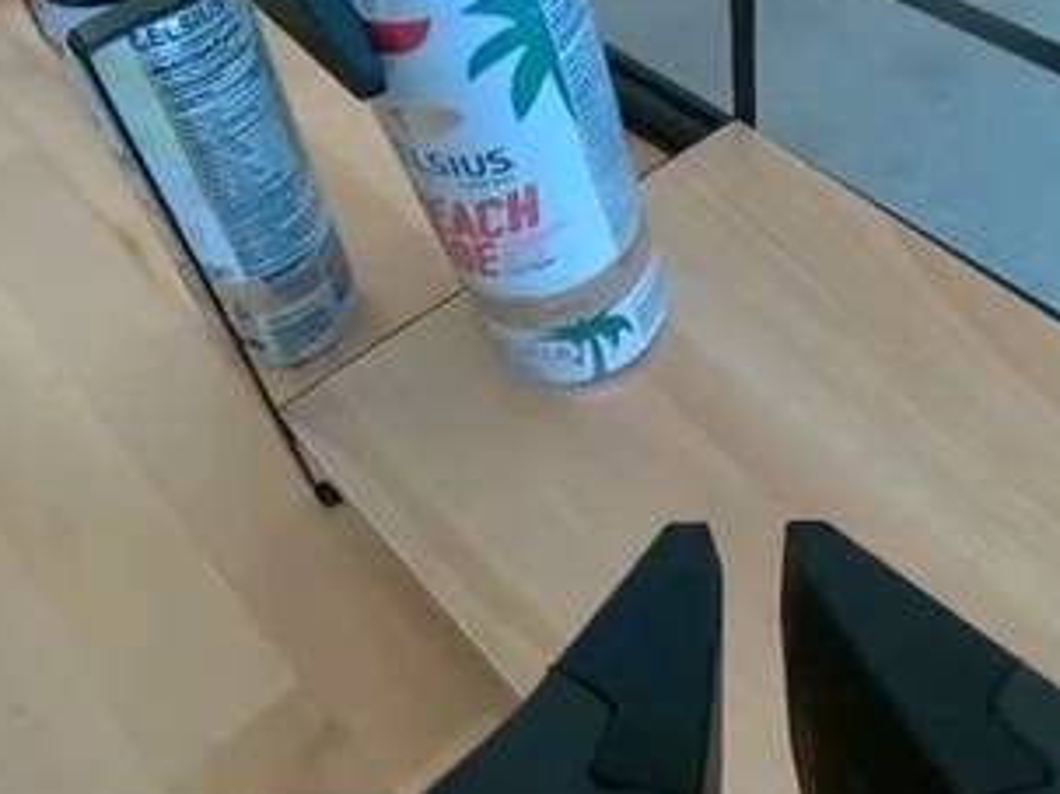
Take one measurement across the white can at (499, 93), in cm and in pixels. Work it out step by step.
Real span ~ 5.4 cm
Endpoints: (384, 136), (604, 54)
Apparent span = sqrt((604 - 384)**2 + (136 - 54)**2) = 235 px
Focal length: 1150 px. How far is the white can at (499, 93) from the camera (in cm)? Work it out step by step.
Distance = focal length * real span / apparent span = 1150 * 5.4 / 235 = 26.4 cm
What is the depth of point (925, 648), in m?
0.078
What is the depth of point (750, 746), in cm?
27.6
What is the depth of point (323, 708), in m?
0.339
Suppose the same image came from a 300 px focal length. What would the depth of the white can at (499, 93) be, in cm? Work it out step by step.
Distance = focal length * real span / apparent span = 300 * 5.4 / 235 = 6.9 cm
